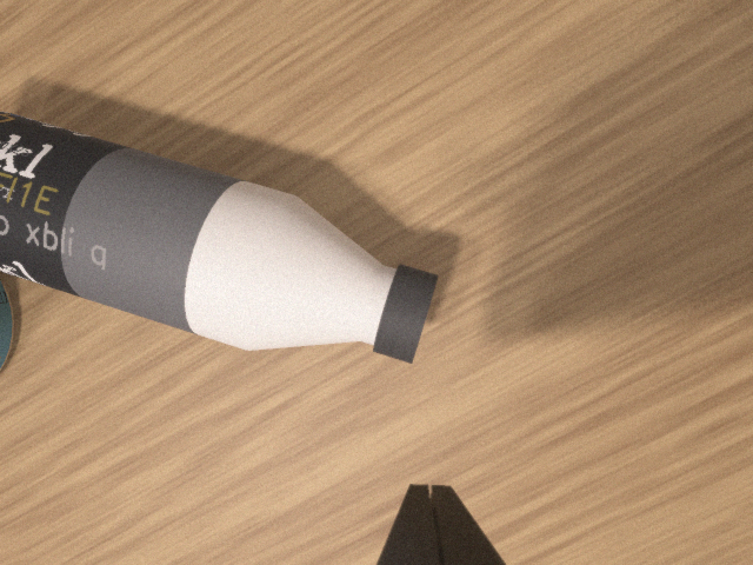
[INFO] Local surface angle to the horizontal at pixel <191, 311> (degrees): 36
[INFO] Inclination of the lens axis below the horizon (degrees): 83
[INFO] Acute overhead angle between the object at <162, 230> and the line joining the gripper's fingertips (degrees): 15
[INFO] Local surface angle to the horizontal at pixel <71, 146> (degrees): 55
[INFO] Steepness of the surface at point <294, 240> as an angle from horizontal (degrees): 41
